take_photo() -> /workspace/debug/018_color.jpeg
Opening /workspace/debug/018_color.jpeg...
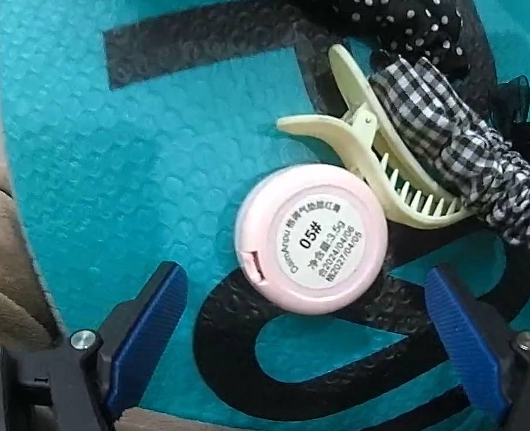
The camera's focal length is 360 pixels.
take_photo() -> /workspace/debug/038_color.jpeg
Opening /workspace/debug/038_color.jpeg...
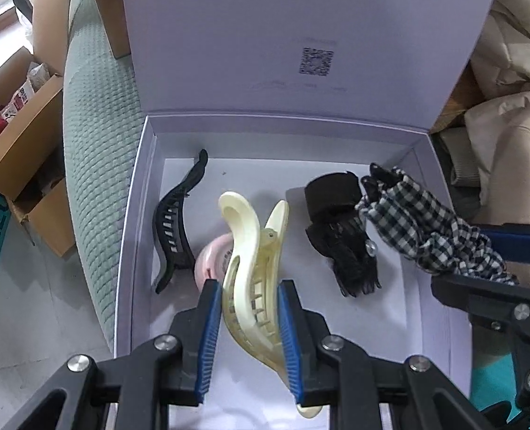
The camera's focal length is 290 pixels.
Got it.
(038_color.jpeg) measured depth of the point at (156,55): 0.139 m
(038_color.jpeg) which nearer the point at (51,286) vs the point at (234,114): the point at (234,114)
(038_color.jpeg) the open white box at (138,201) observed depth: 0.174 m
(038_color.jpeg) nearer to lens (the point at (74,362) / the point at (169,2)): the point at (74,362)
